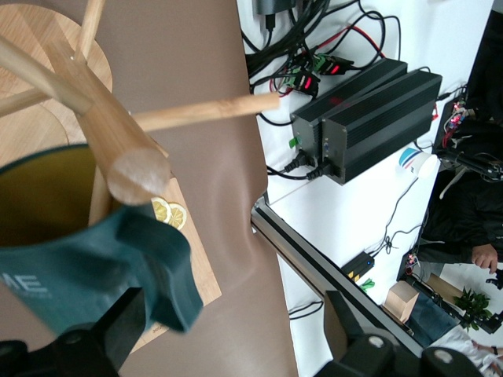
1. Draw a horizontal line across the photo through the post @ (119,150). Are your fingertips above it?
nope
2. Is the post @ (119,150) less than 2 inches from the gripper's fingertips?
nope
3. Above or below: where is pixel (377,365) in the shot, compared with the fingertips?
below
